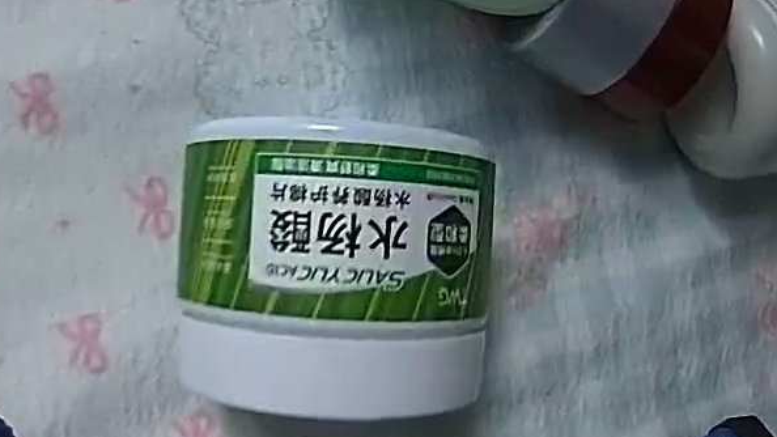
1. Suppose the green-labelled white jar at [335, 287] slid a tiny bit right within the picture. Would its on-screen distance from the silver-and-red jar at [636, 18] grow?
no
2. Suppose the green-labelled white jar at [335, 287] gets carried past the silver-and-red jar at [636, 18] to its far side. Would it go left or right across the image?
right
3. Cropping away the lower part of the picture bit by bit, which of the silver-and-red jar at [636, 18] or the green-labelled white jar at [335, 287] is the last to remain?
the silver-and-red jar
